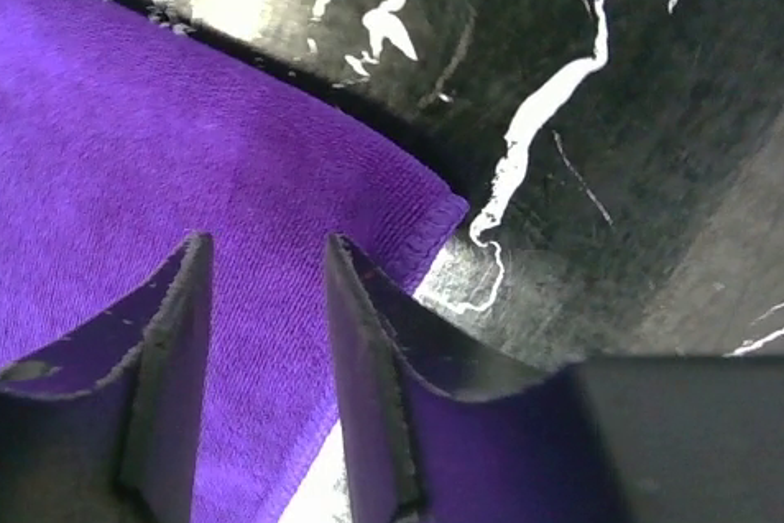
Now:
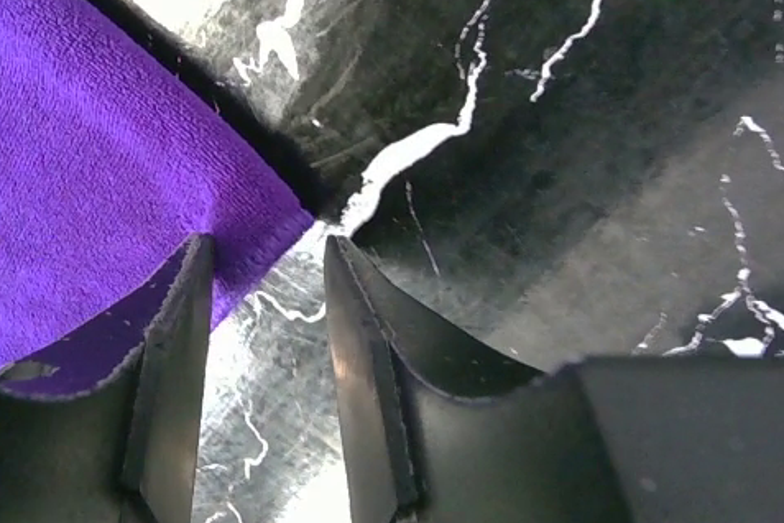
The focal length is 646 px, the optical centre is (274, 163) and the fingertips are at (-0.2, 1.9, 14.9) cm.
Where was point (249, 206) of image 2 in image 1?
[399, 193]
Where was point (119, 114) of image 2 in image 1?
[251, 136]
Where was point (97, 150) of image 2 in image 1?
[229, 183]
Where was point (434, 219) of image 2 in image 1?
[593, 164]
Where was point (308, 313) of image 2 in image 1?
[477, 302]
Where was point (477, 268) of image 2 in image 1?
[654, 205]
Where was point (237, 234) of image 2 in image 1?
[392, 226]
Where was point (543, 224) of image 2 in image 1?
[716, 137]
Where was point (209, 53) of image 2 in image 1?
[321, 58]
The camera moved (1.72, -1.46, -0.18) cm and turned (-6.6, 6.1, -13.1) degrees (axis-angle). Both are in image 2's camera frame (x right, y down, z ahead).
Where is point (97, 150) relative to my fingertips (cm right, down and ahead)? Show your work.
Same point in image 1: (229, 183)
Lens distortion: small
Corrected for the turn = (229, 183) rotated by (6.6, -6.1, 13.1) degrees = (164, 90)
Disparity in x = 164 − 97 = 67 px
Pixels from centre = 164 − 274 = -110 px
Depth = (focal length × move right − pixels from centre × move ahead) ÷ disparity = (646 × 1.72 − (-110) × (-0.18)) ÷ 67 = (1111.12 − 19.8) ÷ 67 = 1091.32 ÷ 67 = 16.3 cm
Right of the camera = (x − centre x) × depth ÷ focal length = (97 − 274) × 16.3 ÷ 646 = -4.5 cm
Down from the camera = (y − centre y) × depth ÷ focal length = (150 − 163) × 16.3 ÷ 646 = -0.3 cm
Offset = (right, down, depth) − fingertips = (-4.5, -0.3, 16.3) − (-0.2, 1.9, 14.9) = (-4.3, -2.2, 1.4) cm
Would closing now pinch that exact spot? no
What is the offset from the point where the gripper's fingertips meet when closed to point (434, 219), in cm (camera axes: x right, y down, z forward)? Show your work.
Same point in image 1: (593, 164)
Lens distortion: small
Corrected for the turn = (593, 164) rotated by (6.6, -6.1, 13.1) degrees = (512, 153)
Disparity in x = 512 − 434 = 78 px
Pixels from centre = 512 − 274 = 238 px
Depth = (focal length × move right − pixels from centre × move ahead) ÷ disparity = (646 × 1.72 − 238 × (-0.18)) ÷ 78 = (1111.12 − (-42.84)) ÷ 78 = 1153.96 ÷ 78 = 14.8 cm
Right of the camera = (x − centre x) × depth ÷ focal length = (434 − 274) × 14.8 ÷ 646 = 3.7 cm
Down from the camera = (y − centre y) × depth ÷ focal length = (219 − 163) × 14.8 ÷ 646 = 1.3 cm
Offset = (right, down, depth) − fingertips = (3.7, 1.3, 14.8) − (-0.2, 1.9, 14.9) = (3.9, -0.6, -0.1) cm
Would closing now pinch that exact spot? maybe
